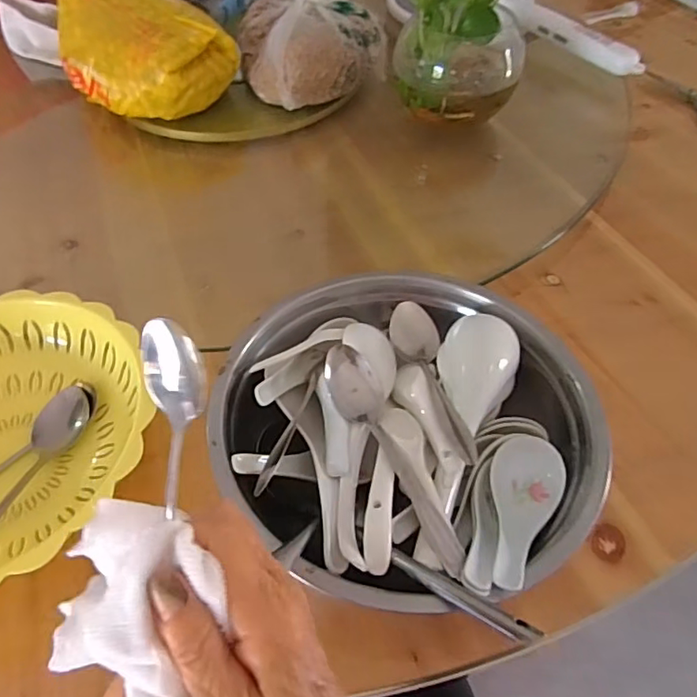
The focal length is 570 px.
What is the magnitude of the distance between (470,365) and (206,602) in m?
0.265

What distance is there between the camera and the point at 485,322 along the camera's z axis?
1.440 ft

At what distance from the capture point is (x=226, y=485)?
355 millimetres

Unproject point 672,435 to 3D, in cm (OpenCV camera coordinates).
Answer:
(24.9, 6.7, 46.2)

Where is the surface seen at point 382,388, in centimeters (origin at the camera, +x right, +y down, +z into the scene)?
(2.2, 2.9, 40.8)

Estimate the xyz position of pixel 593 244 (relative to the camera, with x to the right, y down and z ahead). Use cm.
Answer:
(25.6, -11.1, 62.0)

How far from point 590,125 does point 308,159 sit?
347 mm

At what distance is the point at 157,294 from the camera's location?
541mm

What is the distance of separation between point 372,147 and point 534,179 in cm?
20.1

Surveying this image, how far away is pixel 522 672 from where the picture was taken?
0.963 metres

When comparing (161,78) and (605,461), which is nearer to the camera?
(605,461)

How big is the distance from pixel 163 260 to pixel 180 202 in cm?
10.7

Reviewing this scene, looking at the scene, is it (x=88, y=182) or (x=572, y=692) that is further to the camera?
(x=572, y=692)

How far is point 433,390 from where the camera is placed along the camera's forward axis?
42.2 centimetres

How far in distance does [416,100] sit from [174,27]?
29.2cm

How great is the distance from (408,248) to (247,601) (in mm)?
451

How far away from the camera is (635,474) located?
1.457 feet

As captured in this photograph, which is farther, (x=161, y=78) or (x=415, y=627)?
(x=161, y=78)

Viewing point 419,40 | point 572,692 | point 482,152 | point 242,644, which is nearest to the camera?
point 242,644

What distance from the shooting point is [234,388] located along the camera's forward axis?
0.411 metres

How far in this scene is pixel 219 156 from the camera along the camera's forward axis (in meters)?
0.703

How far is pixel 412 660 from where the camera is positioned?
35.9 centimetres

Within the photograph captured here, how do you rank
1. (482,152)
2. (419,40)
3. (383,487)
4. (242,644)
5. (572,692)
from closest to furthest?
(242,644), (383,487), (419,40), (482,152), (572,692)
